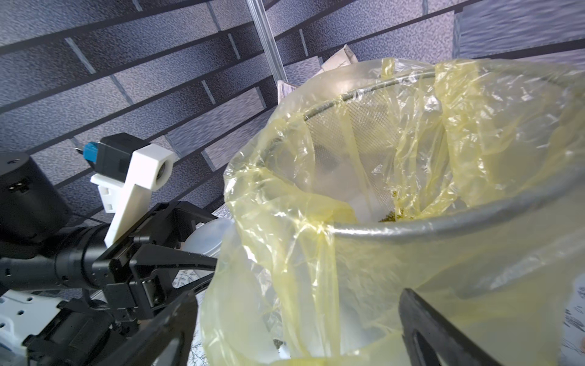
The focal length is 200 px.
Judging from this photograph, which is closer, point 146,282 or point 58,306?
point 146,282

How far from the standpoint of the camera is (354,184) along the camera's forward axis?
315 millimetres

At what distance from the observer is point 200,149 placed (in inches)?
27.48

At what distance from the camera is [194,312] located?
0.10 meters

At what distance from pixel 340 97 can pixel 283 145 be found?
4.49 inches

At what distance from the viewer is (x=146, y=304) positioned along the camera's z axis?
0.17 metres

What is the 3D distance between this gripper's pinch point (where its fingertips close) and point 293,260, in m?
0.02

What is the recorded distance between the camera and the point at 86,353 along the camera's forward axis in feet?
1.04

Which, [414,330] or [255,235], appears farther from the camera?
[255,235]

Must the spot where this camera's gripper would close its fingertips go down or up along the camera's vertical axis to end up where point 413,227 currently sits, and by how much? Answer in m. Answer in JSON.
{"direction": "up", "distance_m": 0.033}

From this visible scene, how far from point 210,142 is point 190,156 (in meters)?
0.08

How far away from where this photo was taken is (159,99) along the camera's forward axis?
593 millimetres

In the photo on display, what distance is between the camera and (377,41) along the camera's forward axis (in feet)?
1.68

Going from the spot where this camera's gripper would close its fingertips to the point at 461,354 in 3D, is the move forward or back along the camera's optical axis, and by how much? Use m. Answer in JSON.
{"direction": "back", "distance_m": 0.035}

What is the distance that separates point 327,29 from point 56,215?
2.191 feet

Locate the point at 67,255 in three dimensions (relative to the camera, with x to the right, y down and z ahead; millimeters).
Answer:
(-213, 62, 190)

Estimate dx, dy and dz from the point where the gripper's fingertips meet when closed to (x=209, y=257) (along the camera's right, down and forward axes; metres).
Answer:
(-0.080, 0.012, 0.094)

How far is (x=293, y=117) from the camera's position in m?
0.26

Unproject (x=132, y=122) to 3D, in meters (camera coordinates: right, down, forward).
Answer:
(-0.453, -0.161, 0.565)

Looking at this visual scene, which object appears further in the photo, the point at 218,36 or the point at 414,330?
the point at 218,36

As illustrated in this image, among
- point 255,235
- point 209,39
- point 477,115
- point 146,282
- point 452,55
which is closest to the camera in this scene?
point 255,235

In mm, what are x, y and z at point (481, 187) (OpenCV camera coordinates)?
(176, 2, 193)

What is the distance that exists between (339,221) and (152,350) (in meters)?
0.09

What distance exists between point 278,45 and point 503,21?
0.61 meters

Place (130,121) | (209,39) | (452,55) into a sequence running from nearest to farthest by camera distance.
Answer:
(452,55) → (130,121) → (209,39)

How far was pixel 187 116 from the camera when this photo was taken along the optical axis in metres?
0.65

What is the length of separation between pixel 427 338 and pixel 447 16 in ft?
1.79
